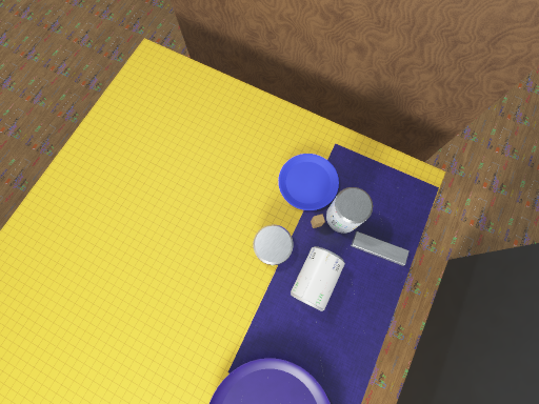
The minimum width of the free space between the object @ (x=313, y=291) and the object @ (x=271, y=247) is 3.4 cm.
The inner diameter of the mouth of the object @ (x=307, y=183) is 13.1 cm.
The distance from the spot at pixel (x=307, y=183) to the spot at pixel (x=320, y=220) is 11.2 cm.
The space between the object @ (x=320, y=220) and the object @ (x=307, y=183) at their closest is 2.1 cm.
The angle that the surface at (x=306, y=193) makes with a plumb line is 90°.
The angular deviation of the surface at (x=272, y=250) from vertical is 90°.
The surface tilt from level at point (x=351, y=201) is 0°.
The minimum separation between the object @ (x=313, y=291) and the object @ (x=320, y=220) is 4.6 cm.
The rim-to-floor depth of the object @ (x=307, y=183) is 0.8 cm.
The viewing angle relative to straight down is 16°.
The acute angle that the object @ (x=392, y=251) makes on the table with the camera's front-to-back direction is 68°.
